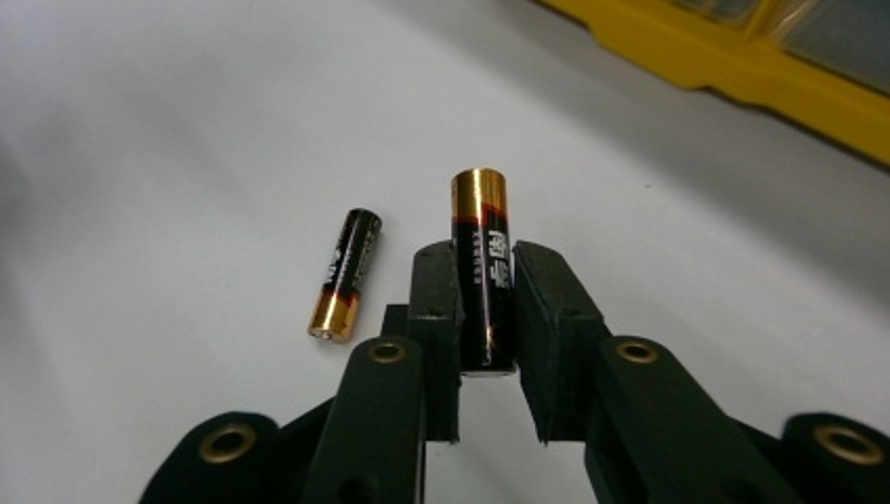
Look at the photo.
**Question:** Depth of the black-and-gold cylindrical battery at column 338, row 303 from the viewer, in cm? Tell me briefly.
**Answer:** It's roughly 15.3 cm from the lens.

**Question:** Report the longest visible dimension of the black-and-gold cylindrical battery at column 338, row 303. In cm, please. Tell me briefly.
**Answer:** 4.8 cm, roughly.

**Question:** the black-and-gold cylindrical battery at column 338, row 303 how wide
In cm, please. Tell me briefly.
**Answer:** Looks like 1.3 cm.

